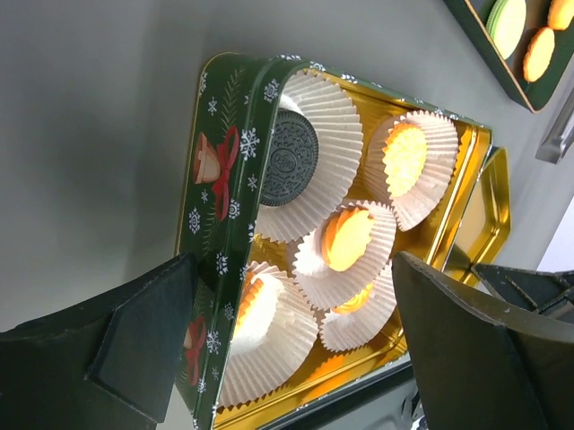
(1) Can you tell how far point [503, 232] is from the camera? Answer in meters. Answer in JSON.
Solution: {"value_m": 0.432}
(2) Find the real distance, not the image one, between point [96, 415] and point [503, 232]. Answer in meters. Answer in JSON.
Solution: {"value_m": 0.470}
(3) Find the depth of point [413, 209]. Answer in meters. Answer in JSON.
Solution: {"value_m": 0.238}
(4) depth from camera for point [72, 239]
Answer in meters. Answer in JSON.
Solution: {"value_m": 0.136}
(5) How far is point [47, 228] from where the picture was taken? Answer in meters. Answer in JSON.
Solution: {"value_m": 0.130}
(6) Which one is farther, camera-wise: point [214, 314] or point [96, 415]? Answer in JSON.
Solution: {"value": "point [214, 314]"}
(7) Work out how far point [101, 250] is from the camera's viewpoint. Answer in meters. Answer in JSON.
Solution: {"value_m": 0.145}
